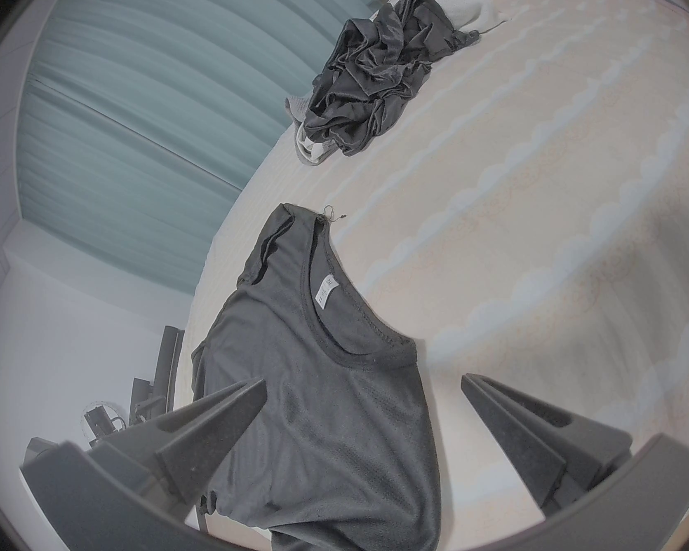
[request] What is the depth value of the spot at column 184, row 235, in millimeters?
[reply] About 1738 mm.
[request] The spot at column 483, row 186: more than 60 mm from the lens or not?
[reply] Yes.
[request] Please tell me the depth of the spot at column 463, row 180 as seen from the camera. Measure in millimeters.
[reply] Depth: 139 mm.
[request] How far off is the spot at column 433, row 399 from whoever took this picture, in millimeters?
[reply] 104 mm from the camera.
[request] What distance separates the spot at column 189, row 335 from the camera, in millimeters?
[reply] It's roughly 826 mm from the lens.
